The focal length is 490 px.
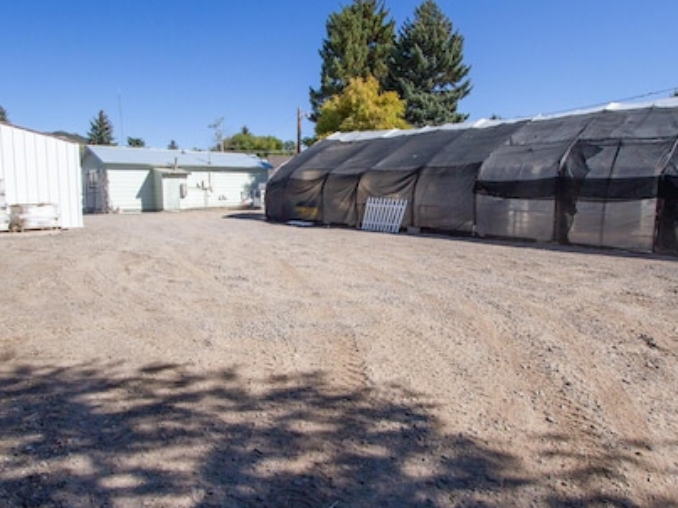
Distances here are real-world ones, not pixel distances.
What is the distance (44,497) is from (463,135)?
51.2 ft

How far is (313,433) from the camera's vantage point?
292 centimetres

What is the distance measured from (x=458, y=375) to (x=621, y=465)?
1.33 metres

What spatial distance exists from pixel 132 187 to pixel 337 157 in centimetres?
1441

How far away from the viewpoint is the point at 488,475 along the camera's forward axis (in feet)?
8.29

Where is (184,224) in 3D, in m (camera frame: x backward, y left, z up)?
(-18.03, 5.64, 1.10)

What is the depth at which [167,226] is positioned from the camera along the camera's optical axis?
17.3 m

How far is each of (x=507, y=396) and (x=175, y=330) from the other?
3.11 meters

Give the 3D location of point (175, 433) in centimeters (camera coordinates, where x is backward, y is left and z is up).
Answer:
(-289, 94, -103)

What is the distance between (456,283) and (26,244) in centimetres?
1020

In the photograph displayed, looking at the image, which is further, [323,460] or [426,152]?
[426,152]

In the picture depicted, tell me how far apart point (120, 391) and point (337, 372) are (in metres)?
1.54

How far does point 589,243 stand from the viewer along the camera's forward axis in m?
11.3

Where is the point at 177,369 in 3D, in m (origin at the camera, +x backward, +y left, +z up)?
(-3.85, 1.25, -0.89)

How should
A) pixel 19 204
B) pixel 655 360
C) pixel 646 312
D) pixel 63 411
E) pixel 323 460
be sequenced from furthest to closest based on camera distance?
pixel 19 204 → pixel 646 312 → pixel 655 360 → pixel 63 411 → pixel 323 460

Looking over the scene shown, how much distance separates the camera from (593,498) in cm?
234

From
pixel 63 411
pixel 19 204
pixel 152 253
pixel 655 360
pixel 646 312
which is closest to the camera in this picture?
pixel 63 411

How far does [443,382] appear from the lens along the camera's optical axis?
3.67m

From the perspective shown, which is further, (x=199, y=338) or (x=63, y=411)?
(x=199, y=338)

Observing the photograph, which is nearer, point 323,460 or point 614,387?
point 323,460

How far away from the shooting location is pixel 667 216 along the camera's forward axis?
1022cm

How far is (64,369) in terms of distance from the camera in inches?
151

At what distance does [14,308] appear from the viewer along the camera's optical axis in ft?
18.6
